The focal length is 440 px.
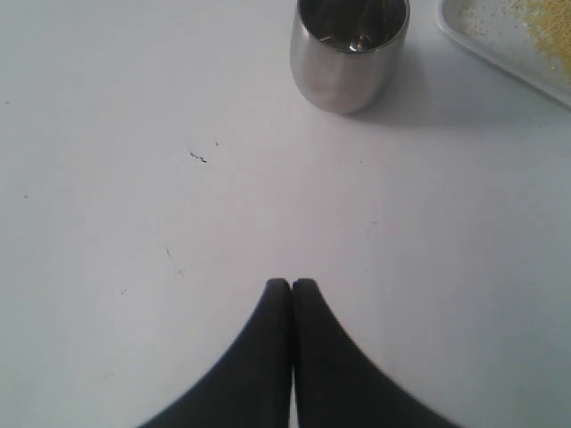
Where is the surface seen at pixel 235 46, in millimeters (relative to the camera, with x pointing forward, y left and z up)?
(354, 39, 119)

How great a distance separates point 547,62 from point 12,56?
1.380 ft

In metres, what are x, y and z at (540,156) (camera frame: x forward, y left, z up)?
(0.321, -0.185, 0.027)

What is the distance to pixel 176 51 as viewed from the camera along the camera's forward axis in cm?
35.2

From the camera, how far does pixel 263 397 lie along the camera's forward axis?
0.066 m

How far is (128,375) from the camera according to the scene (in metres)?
0.259

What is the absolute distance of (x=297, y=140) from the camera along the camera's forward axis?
0.322m

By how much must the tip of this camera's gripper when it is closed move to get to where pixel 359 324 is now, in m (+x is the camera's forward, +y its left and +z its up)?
(0.153, -0.045, -0.048)

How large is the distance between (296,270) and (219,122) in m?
0.124

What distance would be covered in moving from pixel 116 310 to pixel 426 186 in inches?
8.70

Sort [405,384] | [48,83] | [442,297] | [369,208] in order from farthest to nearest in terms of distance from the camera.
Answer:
[48,83]
[369,208]
[442,297]
[405,384]

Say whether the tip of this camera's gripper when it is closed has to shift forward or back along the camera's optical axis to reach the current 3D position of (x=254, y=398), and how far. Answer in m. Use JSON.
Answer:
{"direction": "back", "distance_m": 0.054}

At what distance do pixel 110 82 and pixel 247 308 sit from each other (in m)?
0.203

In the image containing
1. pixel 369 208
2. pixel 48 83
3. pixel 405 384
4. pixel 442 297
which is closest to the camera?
pixel 405 384

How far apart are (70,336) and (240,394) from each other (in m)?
0.240

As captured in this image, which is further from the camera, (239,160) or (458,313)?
(239,160)

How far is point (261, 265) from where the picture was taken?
28.6cm

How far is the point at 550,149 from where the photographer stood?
0.323 meters

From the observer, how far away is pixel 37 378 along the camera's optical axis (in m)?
0.257

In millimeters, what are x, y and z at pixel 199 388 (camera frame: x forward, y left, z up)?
(69, 13, -30)

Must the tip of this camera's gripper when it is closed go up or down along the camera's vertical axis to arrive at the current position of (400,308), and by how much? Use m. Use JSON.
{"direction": "down", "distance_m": 0.040}

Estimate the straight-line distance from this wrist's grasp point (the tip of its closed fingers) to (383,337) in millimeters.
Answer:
170

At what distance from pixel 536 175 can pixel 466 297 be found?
4.23 inches

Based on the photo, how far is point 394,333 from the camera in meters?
0.270

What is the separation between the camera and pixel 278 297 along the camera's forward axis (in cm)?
10.3

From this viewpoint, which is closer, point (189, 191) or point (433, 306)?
point (433, 306)

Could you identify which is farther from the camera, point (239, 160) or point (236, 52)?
point (236, 52)
